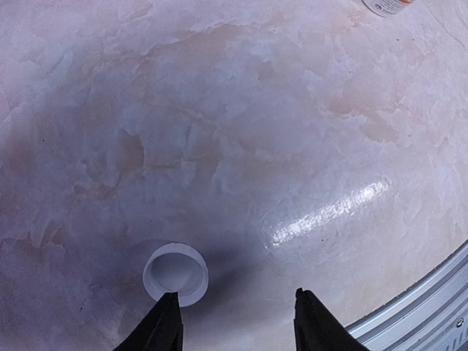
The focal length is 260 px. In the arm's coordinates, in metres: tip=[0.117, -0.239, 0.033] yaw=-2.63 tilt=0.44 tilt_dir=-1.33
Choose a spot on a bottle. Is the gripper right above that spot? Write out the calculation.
Bottle: at (384, 10)
Where the gripper would land: (230, 275)
Gap right in the image ≈ 0.099 m
Gap up in the image ≈ 0.151 m
Image right, in the arm's axes = (cos(yaw), sin(yaw)) = (cos(-2.63), sin(-2.63)) = (-0.872, -0.490)
Image up, in the arm's axes = (-sin(yaw), cos(yaw)) = (0.490, -0.872)
Move = gap right · image right + gap up · image up = 0.099 · (-0.872, -0.490) + 0.151 · (0.490, -0.872) = (-0.012, -0.180) m
Goal = tip + move = (0.117, -0.239) + (-0.012, -0.180) = (0.105, -0.419) m
Length of the move = √((-0.012)² + (-0.180)²) = 0.180 m
Lined up (within 0.02 m)? 0.180 ≥ 0.02, so no
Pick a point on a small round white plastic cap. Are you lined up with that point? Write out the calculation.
Small round white plastic cap: at (176, 267)
Where the gripper would land: (230, 275)
Gap right in the image ≈ -0.027 m
Gap up in the image ≈ 0.005 m
Image right, in the arm's axes = (cos(yaw), sin(yaw)) = (cos(-2.63), sin(-2.63)) = (-0.872, -0.490)
Image up, in the arm's axes = (-sin(yaw), cos(yaw)) = (0.490, -0.872)
Move = gap right · image right + gap up · image up = -0.027 · (-0.872, -0.490) + 0.005 · (0.490, -0.872) = (0.026, 0.009) m
Goal = tip + move = (0.117, -0.239) + (0.026, 0.009) = (0.143, -0.230) m
Length of the move = √(0.026² + 0.009²) = 0.028 m
Lined up (within 0.02 m)? 0.028 ≥ 0.02, so no
